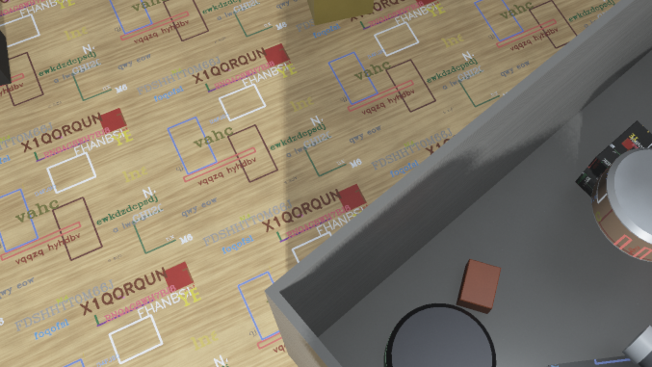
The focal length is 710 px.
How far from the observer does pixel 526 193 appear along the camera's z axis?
2.053 ft

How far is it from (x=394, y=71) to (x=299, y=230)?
18.1 centimetres

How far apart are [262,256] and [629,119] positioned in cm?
36.1

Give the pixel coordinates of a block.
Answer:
[479, 286]

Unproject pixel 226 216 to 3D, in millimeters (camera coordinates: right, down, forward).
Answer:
(-86, 28, 623)

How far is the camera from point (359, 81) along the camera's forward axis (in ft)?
2.207

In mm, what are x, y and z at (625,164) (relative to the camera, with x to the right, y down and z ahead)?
(227, -15, 530)

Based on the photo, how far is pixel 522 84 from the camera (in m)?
0.420

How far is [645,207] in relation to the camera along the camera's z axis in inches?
20.25

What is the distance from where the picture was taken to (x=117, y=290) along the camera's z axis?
60.0 centimetres

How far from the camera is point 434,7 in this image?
704 mm

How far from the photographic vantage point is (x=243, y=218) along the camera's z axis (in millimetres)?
623

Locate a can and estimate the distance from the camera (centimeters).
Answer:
(439, 360), 53.8 centimeters

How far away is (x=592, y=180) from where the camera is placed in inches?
23.76
